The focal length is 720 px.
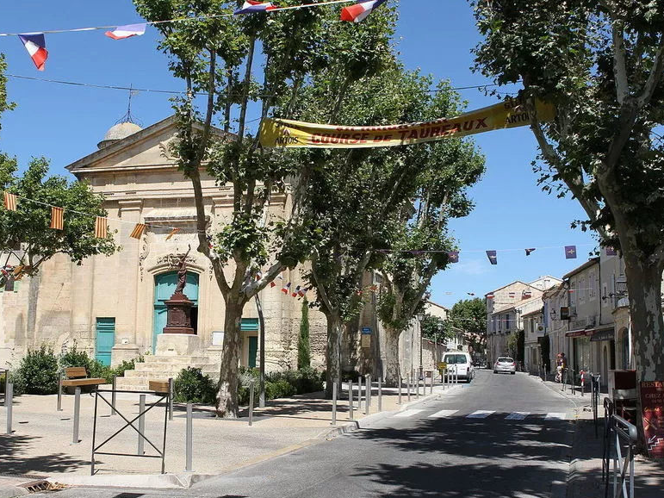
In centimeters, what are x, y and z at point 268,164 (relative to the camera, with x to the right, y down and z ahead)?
(-143, -188, 1615)

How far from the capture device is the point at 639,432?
11003mm

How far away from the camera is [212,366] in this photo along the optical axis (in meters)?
26.7

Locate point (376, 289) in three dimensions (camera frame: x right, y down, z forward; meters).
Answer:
(2.37, 2.17, 38.25)

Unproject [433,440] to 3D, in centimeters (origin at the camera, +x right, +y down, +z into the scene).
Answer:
(191, 359, 1353)

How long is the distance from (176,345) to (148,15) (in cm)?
1363

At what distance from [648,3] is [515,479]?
694 cm

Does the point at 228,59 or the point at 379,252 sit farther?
the point at 379,252

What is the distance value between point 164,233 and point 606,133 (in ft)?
89.2

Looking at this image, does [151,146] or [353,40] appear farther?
[151,146]

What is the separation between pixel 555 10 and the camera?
38.9ft

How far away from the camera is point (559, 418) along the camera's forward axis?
18866 millimetres

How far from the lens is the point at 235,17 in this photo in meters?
15.9

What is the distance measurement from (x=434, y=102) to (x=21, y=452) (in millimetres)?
18172

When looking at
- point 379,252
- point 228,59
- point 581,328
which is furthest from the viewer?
point 581,328

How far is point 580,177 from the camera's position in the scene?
38.1ft

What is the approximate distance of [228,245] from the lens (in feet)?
51.2

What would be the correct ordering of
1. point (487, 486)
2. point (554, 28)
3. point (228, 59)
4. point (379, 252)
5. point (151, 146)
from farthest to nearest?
point (151, 146)
point (379, 252)
point (228, 59)
point (554, 28)
point (487, 486)

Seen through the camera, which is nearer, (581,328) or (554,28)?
(554,28)

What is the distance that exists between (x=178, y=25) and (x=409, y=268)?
1849 centimetres

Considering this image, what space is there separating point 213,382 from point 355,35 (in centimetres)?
1095

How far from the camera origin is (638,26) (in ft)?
34.1

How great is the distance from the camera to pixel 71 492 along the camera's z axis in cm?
847
